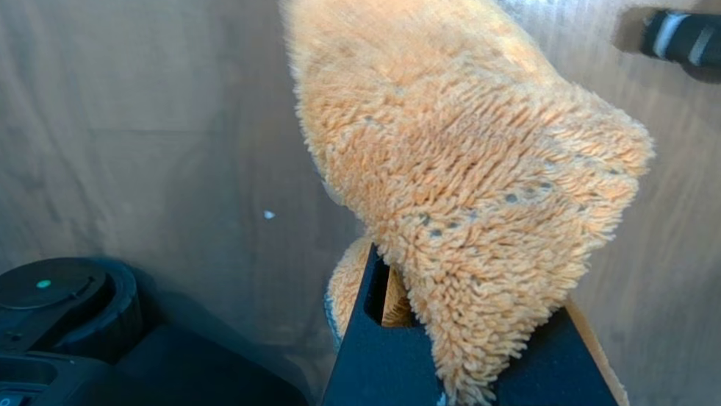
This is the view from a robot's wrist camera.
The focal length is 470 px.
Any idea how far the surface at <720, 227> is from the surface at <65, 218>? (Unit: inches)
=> 25.3 in.
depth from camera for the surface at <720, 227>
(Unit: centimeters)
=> 42.2 cm.
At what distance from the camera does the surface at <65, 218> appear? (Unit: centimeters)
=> 49.8 cm.
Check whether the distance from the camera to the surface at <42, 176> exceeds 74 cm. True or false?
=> False.
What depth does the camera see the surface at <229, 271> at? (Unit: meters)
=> 0.502 m.
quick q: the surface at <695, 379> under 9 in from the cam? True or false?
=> False.
